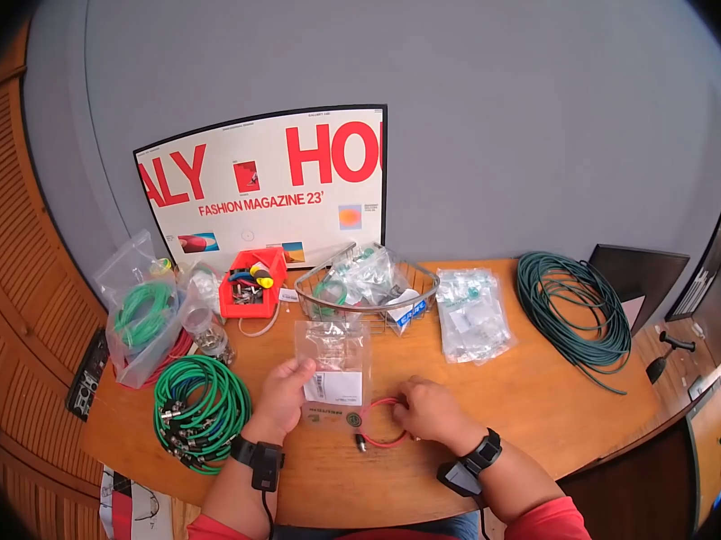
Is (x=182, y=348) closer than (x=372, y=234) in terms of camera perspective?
Yes

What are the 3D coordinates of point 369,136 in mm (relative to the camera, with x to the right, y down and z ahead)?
(17, -266, 507)

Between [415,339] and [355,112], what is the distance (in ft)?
1.535

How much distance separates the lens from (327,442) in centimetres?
38.5

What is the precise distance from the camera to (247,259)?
0.663 metres

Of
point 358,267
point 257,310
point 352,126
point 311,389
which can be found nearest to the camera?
point 311,389

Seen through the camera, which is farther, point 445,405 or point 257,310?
point 257,310

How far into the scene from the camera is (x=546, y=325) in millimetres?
524

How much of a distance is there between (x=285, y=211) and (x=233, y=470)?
0.525m

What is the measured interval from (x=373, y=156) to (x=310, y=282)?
304 millimetres

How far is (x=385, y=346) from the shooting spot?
536 mm

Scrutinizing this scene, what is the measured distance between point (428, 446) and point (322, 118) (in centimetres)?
62.1

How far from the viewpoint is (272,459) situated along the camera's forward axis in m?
0.266

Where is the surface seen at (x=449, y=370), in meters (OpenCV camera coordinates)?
(0.167, 0.190, 0.480)

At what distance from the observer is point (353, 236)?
659 millimetres

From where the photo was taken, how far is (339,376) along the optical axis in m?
0.382

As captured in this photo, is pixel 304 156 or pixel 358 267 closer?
pixel 304 156

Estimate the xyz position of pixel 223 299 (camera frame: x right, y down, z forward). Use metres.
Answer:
(-0.301, 0.064, 0.554)

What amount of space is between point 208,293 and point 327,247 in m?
0.315

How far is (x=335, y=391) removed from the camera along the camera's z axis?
37.6 centimetres

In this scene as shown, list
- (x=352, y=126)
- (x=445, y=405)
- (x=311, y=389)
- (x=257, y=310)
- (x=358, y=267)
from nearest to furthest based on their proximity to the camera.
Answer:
(x=445, y=405)
(x=311, y=389)
(x=352, y=126)
(x=257, y=310)
(x=358, y=267)

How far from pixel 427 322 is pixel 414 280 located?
4.16 inches

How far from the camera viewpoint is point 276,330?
0.565 meters
